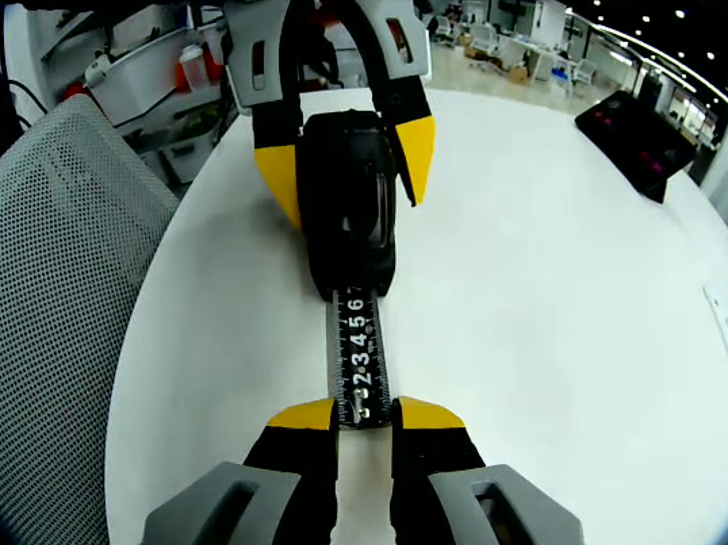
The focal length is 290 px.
1. the tape measure how wide
Around 23 mm.
2. So how far away from us is the tape measure in this picture?
Around 125 mm.
